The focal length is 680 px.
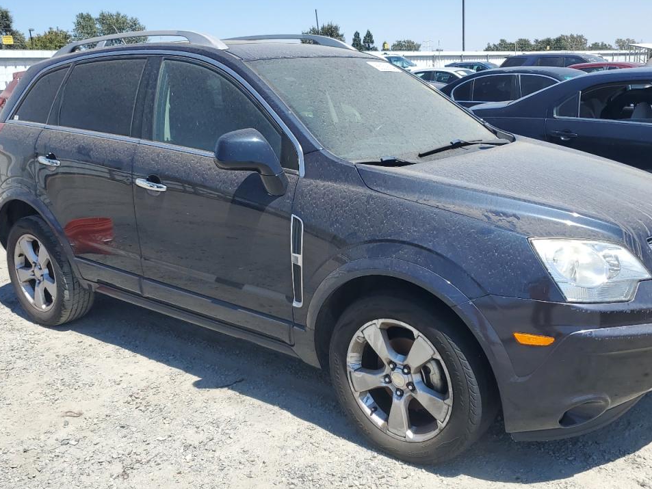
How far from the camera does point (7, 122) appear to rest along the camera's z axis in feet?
16.2

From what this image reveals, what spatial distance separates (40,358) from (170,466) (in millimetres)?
1675

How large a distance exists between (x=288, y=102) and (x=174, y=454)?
1.80m

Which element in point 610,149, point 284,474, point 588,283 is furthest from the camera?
point 610,149

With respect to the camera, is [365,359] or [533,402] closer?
[533,402]

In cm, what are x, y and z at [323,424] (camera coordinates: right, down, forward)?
(-1, 91, 344)

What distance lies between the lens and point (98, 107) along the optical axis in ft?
14.1

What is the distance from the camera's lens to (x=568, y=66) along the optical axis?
57.3 feet

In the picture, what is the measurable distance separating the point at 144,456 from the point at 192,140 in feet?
5.42

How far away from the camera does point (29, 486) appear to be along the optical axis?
9.93 feet

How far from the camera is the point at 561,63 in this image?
60.6 ft

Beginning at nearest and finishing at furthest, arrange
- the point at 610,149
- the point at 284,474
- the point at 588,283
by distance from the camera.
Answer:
the point at 588,283
the point at 284,474
the point at 610,149

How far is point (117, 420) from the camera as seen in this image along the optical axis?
3553 millimetres

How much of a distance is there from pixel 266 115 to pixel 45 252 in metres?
2.15

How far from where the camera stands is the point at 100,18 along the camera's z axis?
254 ft

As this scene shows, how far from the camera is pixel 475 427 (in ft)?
9.15

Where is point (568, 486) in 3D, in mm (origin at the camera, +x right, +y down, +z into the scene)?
(1036, 1036, 2863)

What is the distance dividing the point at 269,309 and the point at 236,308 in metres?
0.24

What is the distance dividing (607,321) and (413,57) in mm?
34345

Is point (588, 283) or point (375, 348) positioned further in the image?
point (375, 348)

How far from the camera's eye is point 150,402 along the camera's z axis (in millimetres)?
3736

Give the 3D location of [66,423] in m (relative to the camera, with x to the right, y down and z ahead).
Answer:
(-1.35, 0.93, 3.55)
